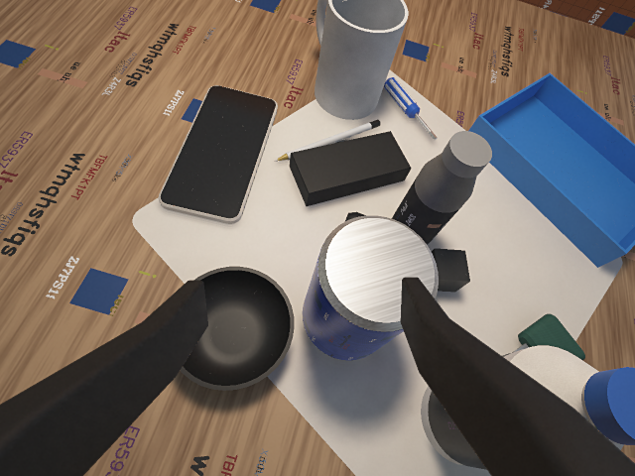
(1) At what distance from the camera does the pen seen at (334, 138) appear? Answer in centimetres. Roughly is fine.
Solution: 40
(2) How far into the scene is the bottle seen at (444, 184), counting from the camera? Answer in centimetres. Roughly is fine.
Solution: 27
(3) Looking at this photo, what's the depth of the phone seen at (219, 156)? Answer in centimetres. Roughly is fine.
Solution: 37
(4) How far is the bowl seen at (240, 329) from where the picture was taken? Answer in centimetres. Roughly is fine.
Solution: 31
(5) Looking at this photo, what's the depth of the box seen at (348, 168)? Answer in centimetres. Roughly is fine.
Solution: 36
